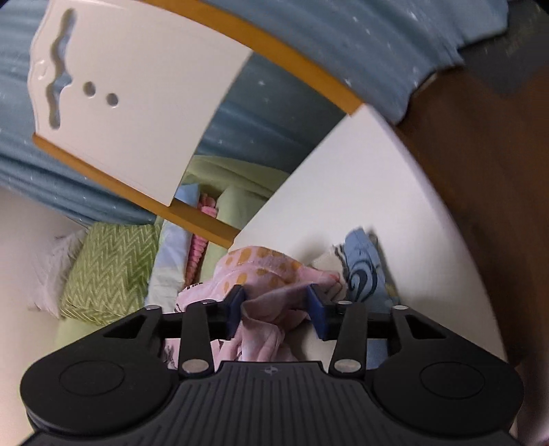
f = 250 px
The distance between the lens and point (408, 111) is 72 cm.
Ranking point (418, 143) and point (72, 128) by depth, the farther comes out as point (418, 143).
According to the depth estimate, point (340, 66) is 61 cm from the camera.
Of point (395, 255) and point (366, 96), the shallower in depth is point (395, 255).
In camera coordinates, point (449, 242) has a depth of 13 cm.
